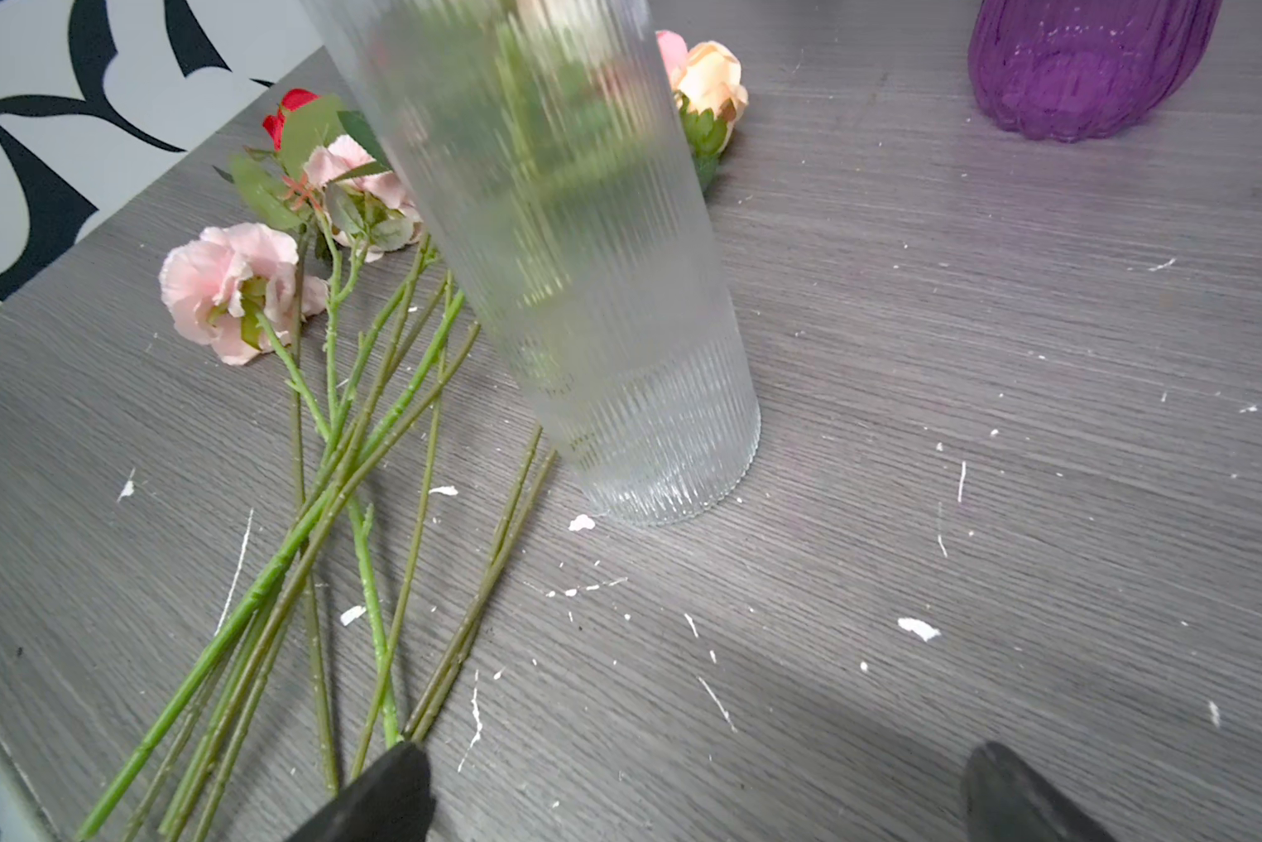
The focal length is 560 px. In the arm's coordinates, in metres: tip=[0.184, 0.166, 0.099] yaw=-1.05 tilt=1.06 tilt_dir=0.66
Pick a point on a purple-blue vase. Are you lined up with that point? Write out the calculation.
Purple-blue vase: at (1091, 34)
Spot straight below the gripper: (772, 802)
Offset right in the picture ~ 0.175 m
Offset up in the picture ~ 0.280 m
Picture right, in the arm's axes = (cos(yaw), sin(yaw)) = (cos(-1.05), sin(-1.05)) = (0.498, -0.867)
Picture up, in the arm's axes = (-sin(yaw), cos(yaw)) = (0.867, 0.498)
Move = offset right * picture right + offset up * picture up = 0.175 * (0.498, -0.867) + 0.280 * (0.867, 0.498) = (0.330, -0.012) m
Goal = tip + move = (0.184, 0.166) + (0.330, -0.012) = (0.514, 0.154) m
Length of the move = sqrt(0.330**2 + (-0.012)**2) = 0.330 m
Lined up (within 0.02 m)? 0.330 >= 0.02, so no
